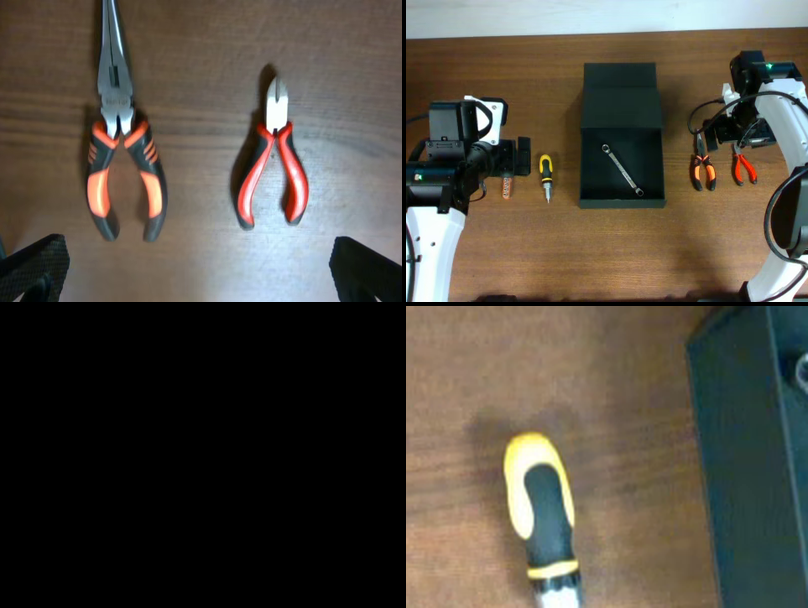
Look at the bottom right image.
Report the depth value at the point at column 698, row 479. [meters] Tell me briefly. The z-distance from the camera to the point at column 698, row 479 is 0.351m.
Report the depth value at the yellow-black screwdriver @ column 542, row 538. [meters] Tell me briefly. The z-distance from the camera to the yellow-black screwdriver @ column 542, row 538 is 0.302m.
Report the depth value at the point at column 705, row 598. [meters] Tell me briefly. The z-distance from the camera to the point at column 705, row 598 is 0.343m.
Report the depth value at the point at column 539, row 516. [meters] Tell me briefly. The z-distance from the camera to the point at column 539, row 516 is 0.301m.
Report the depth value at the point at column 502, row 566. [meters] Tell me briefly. The z-distance from the camera to the point at column 502, row 566 is 0.322m.
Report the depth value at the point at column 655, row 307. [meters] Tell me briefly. The z-distance from the camera to the point at column 655, row 307 is 0.359m.
